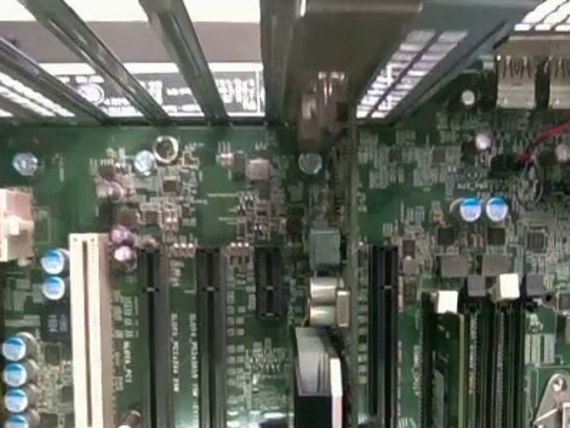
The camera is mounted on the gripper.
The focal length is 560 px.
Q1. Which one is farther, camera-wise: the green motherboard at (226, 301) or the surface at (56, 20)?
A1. The green motherboard at (226, 301)

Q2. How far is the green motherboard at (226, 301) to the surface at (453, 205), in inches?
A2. 3.5 inches

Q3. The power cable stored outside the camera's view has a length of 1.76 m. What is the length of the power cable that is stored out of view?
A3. 1.76 m

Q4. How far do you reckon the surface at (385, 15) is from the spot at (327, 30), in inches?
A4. 0.5 inches

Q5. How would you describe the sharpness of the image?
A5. Somewhat soft and blurry

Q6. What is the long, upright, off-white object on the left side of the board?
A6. It is an expansion card slot.

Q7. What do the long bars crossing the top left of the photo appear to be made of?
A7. They appear to be made of metal.

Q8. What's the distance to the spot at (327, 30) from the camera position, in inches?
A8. 4.4 inches

